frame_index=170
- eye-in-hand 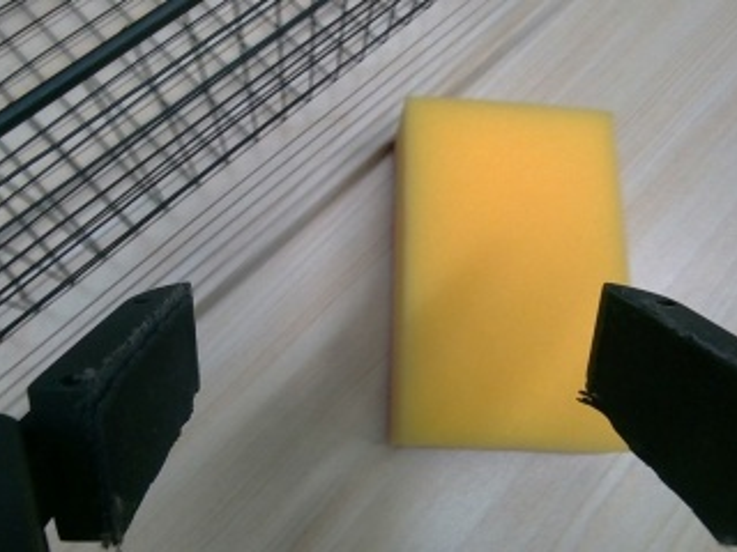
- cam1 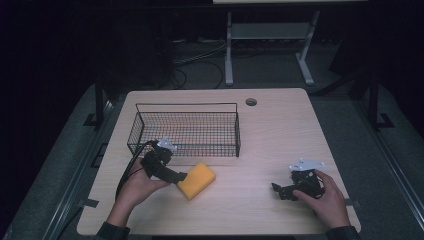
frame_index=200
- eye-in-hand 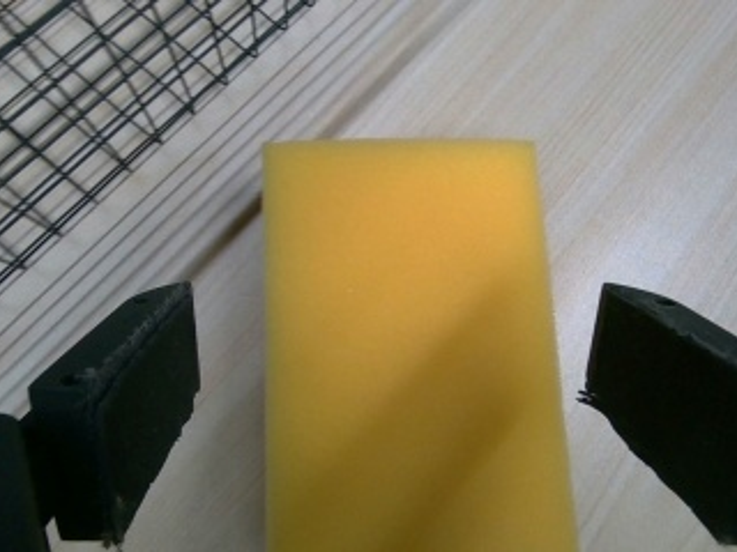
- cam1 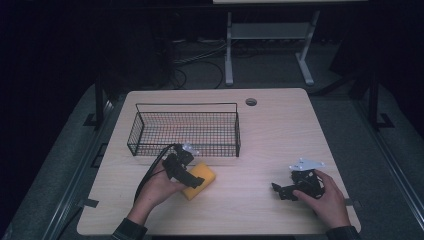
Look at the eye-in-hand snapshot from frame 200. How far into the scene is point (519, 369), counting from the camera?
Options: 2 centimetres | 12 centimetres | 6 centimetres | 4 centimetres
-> 12 centimetres
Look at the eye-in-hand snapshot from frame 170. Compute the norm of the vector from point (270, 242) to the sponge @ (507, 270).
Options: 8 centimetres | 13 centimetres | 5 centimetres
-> 8 centimetres
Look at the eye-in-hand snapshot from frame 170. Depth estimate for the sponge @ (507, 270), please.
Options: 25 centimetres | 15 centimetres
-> 15 centimetres
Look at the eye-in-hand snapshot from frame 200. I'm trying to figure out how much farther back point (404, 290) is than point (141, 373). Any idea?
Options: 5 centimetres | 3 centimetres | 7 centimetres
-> 5 centimetres
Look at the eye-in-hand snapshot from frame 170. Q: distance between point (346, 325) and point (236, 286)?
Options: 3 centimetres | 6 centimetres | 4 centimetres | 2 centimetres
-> 4 centimetres
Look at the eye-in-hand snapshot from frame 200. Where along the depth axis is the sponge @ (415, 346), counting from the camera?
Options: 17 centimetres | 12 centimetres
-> 12 centimetres
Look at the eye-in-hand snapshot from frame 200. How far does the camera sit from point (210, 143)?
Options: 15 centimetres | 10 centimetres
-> 15 centimetres
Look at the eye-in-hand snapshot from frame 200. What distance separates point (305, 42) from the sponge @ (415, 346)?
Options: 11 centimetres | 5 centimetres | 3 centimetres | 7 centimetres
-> 11 centimetres
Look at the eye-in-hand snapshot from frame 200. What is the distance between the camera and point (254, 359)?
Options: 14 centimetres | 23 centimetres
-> 14 centimetres
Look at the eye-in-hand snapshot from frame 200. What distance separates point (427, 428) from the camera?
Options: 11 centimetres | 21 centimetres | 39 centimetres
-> 11 centimetres
